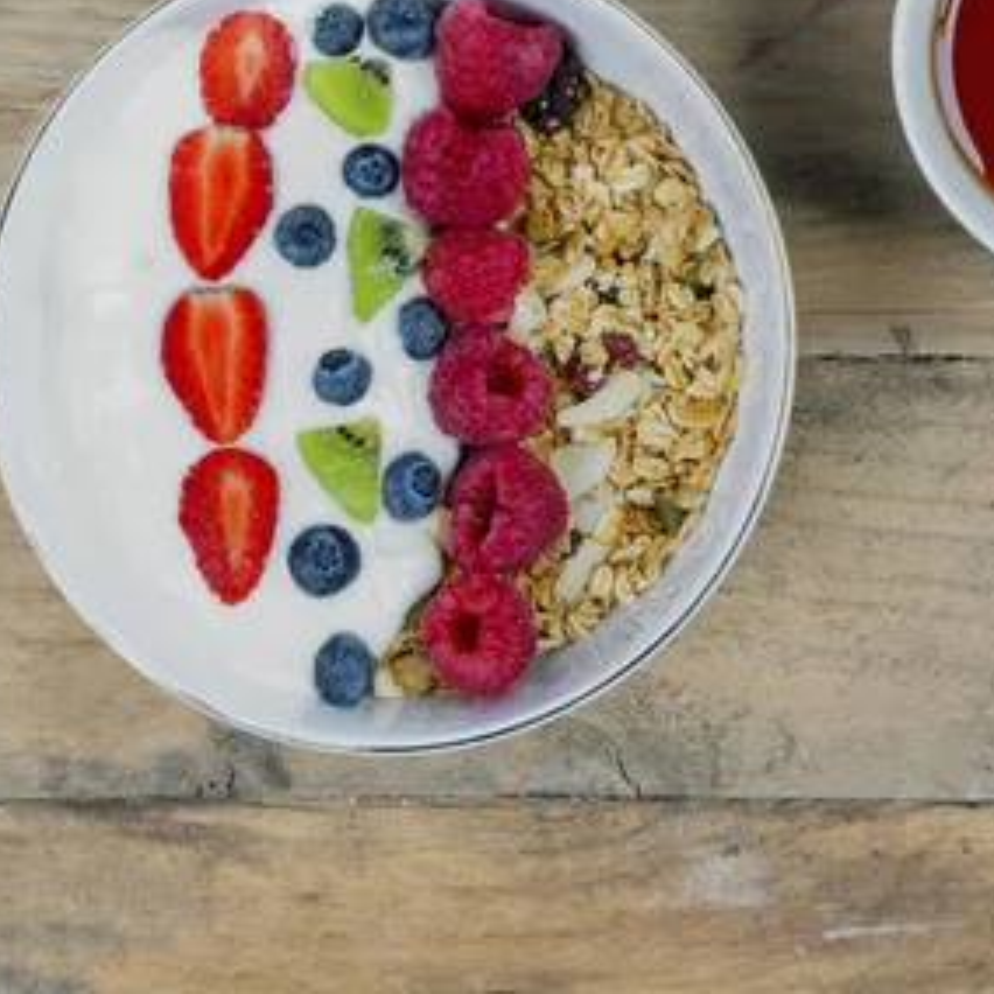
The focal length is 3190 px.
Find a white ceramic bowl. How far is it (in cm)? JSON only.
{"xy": [68, 369], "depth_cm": 64.9}
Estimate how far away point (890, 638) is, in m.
0.67
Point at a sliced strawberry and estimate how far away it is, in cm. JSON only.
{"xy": [229, 519], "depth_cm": 64.3}
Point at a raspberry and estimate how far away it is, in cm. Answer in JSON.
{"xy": [505, 509], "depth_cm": 62.5}
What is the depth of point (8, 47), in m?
0.67
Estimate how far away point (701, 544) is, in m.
0.64
